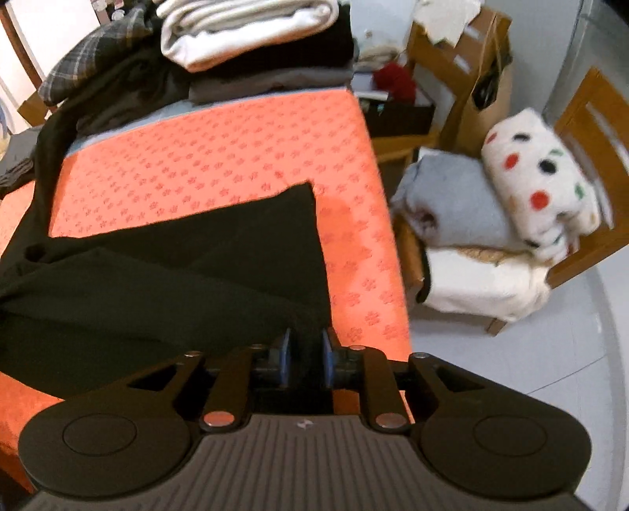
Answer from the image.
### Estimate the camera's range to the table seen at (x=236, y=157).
32.1 cm

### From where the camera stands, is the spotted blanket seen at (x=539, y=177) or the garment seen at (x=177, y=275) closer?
the garment

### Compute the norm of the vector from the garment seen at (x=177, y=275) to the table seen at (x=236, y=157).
18.9 cm

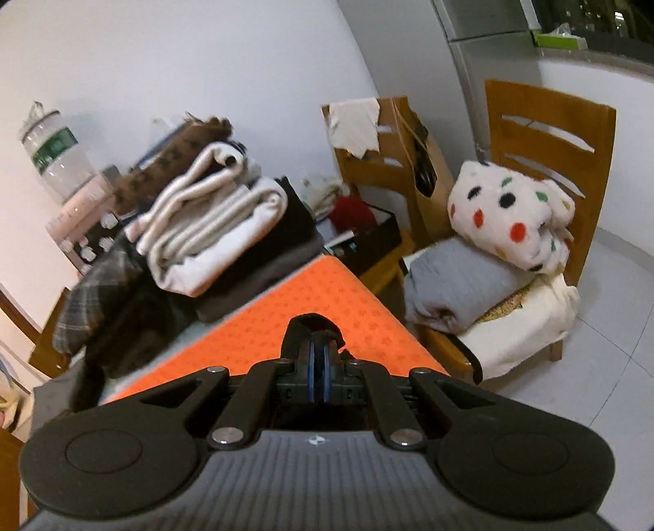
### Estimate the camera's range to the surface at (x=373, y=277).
94.5 cm

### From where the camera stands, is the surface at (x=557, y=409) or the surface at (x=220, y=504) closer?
the surface at (x=220, y=504)

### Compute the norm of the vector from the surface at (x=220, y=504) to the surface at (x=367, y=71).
139.7 cm

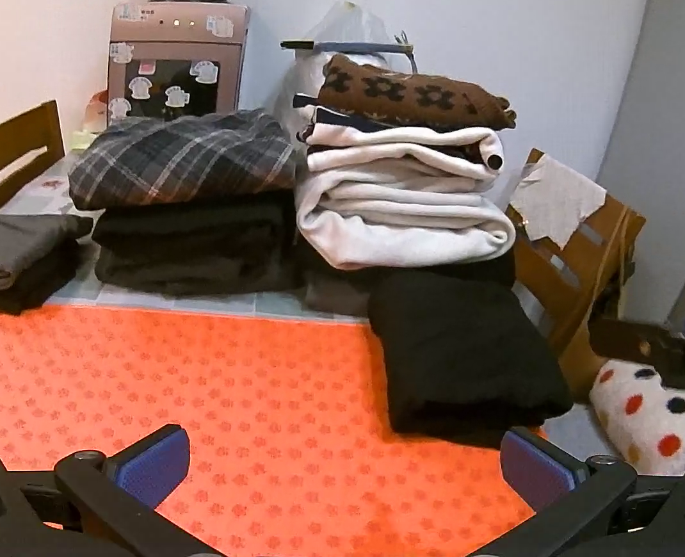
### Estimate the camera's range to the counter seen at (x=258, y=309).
55.9 cm

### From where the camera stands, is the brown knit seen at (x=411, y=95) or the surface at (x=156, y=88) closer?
the brown knit seen at (x=411, y=95)

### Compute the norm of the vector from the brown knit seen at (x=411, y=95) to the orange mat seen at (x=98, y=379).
44.3 cm

